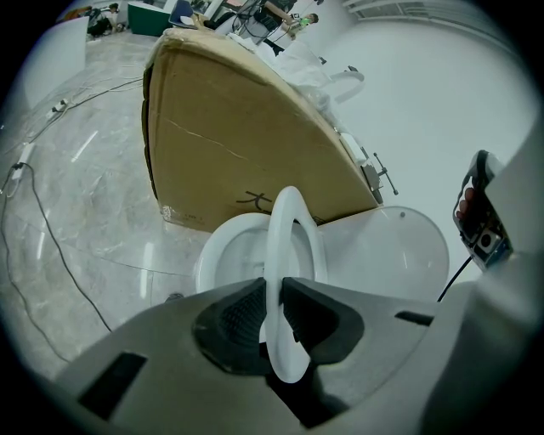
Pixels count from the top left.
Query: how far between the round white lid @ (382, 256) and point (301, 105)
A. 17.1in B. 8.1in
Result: A. 17.1in
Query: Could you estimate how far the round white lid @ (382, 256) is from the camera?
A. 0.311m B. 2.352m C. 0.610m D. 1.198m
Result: A. 0.311m
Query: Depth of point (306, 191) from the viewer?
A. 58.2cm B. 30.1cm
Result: B. 30.1cm
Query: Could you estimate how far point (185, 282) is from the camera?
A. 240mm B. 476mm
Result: B. 476mm
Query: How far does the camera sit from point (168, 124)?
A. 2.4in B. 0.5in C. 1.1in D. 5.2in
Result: D. 5.2in
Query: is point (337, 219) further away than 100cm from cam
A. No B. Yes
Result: A. No
